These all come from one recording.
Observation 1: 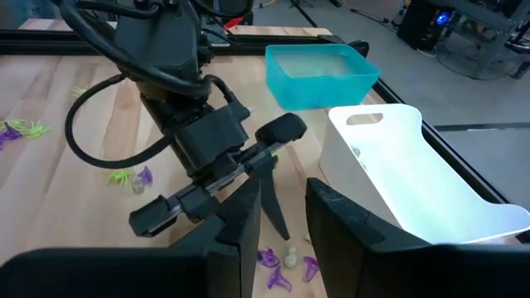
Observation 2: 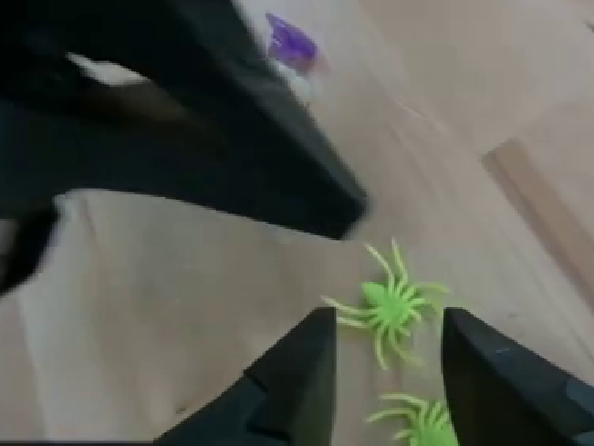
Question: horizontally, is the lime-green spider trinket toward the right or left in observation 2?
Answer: right

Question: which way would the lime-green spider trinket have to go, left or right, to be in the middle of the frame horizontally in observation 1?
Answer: right

